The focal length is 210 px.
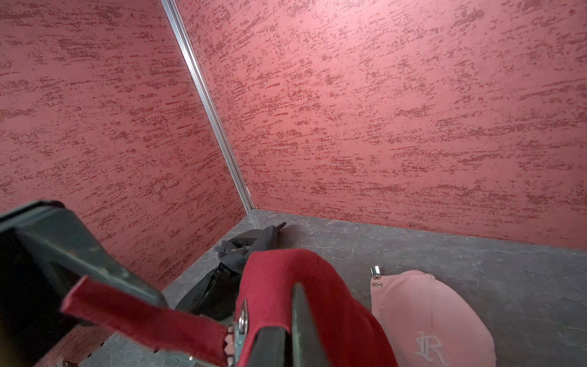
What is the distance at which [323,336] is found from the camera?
9.3 centimetres

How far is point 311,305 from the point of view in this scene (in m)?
0.10

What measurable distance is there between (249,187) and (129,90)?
1.839 feet

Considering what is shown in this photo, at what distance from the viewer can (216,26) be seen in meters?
0.69

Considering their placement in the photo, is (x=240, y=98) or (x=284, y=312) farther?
(x=240, y=98)

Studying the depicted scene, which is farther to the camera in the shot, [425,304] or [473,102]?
[473,102]

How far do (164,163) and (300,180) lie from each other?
1.667 ft

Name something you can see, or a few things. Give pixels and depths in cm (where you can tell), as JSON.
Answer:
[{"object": "buckle", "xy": [241, 320], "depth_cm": 7.6}, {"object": "strap", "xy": [143, 320]}]

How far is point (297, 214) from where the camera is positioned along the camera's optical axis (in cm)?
88.9

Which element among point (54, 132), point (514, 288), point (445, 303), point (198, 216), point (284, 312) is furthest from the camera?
point (198, 216)

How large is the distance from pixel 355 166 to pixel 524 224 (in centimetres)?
38.4

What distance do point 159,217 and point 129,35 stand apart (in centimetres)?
57.7

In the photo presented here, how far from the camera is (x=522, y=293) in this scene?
38.7 cm

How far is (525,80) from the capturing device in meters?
0.36

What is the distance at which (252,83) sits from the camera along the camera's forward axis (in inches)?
27.84

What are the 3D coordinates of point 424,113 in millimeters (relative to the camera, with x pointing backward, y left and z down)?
(-463, -304, -139)

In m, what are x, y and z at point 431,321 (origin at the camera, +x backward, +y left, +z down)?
(-0.348, -0.240, 0.224)

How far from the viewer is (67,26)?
22.30 inches
